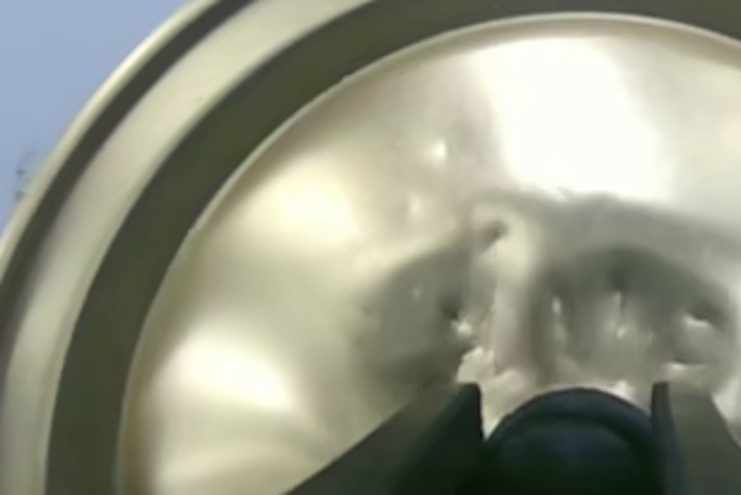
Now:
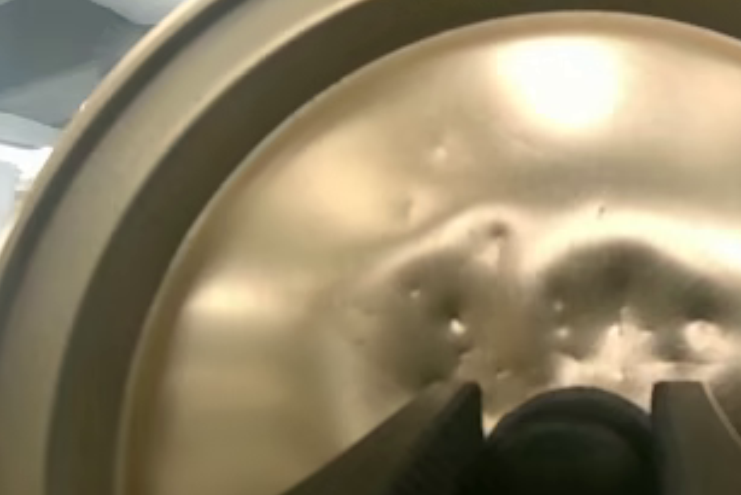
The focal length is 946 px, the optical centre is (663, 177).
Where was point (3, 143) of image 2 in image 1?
out of view
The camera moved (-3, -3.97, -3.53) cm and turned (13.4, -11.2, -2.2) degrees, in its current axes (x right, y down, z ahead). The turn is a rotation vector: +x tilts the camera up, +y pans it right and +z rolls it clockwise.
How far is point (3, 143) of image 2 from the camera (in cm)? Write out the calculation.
Match in image 1: out of view, so can't triangulate
Estimated depth ~ 323.5 cm
